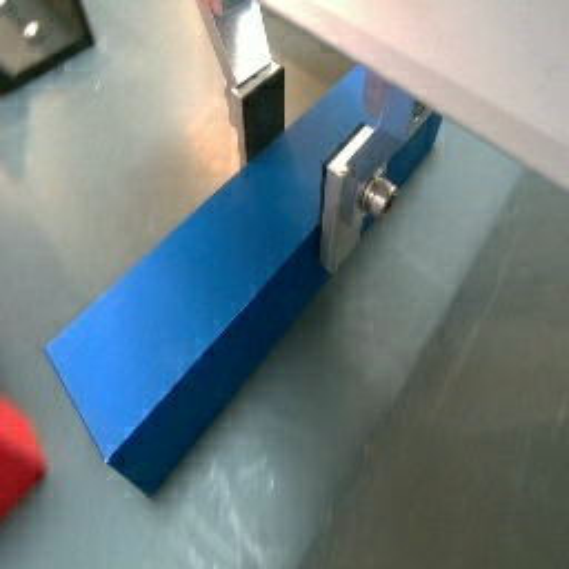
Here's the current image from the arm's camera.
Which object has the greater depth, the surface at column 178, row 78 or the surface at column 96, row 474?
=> surface at column 178, row 78
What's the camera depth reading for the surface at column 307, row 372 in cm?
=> 14.2
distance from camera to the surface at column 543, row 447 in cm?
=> 8.4
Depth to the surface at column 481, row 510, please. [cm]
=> 8.4
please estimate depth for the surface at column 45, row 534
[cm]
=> 11.7
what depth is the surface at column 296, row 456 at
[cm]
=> 12.7
